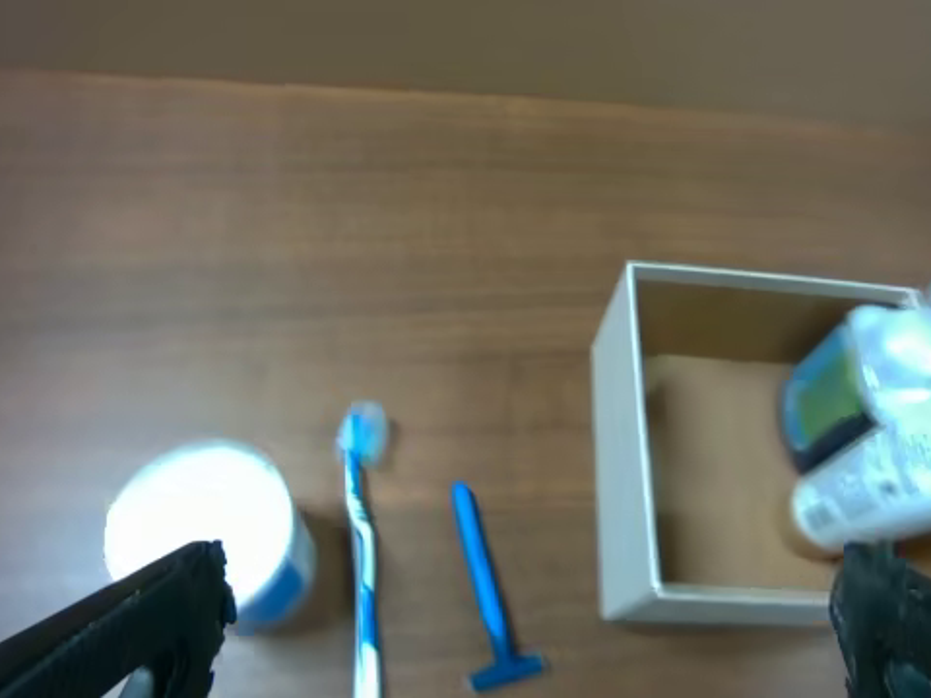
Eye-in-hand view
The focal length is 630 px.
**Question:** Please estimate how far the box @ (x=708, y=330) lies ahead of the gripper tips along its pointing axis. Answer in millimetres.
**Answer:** About 318 mm

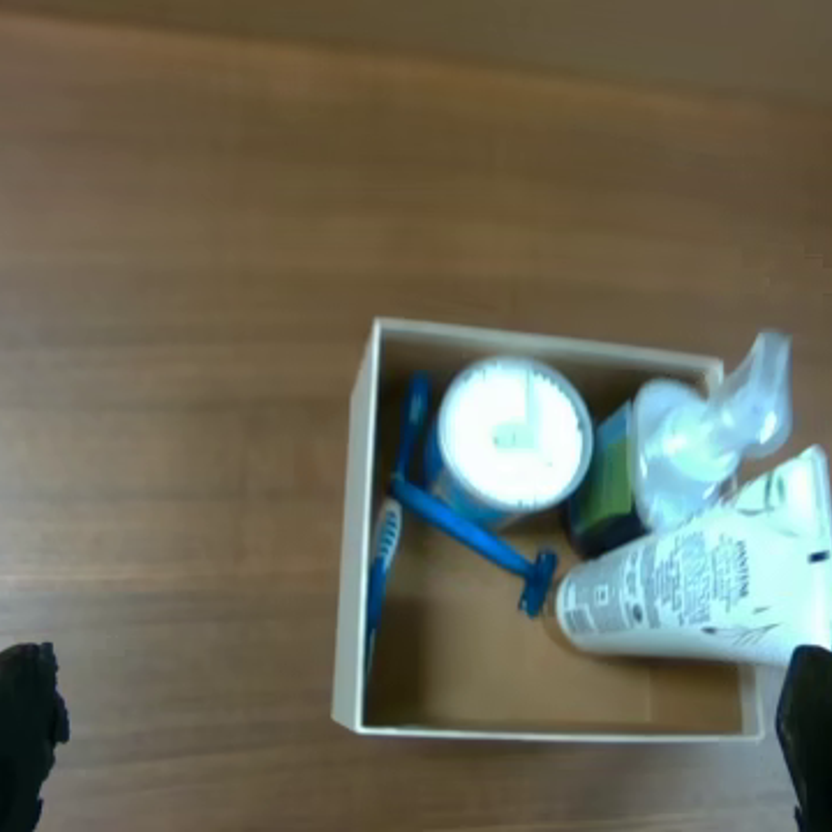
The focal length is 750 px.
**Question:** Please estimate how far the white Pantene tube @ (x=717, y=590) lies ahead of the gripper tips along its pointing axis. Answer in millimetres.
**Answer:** About 157 mm

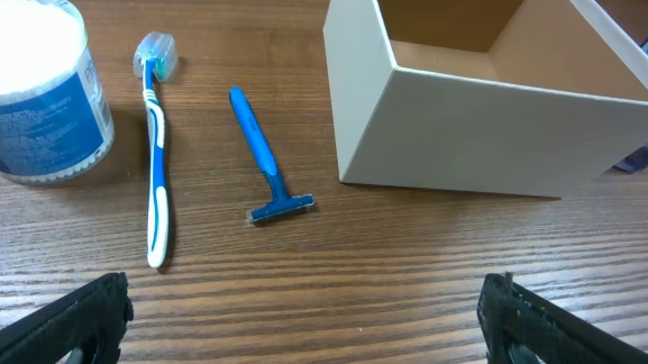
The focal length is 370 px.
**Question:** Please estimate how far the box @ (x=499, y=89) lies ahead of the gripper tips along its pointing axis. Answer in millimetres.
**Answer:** About 125 mm

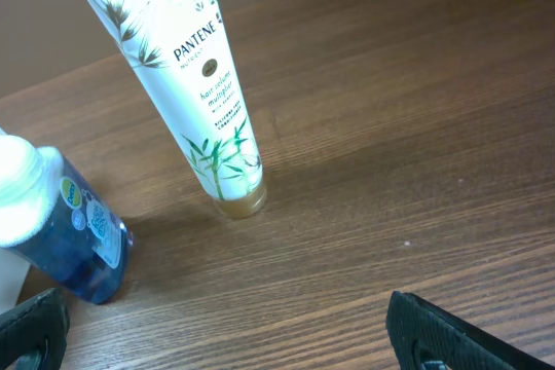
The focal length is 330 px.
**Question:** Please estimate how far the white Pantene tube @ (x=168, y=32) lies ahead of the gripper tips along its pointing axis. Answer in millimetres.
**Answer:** About 95 mm

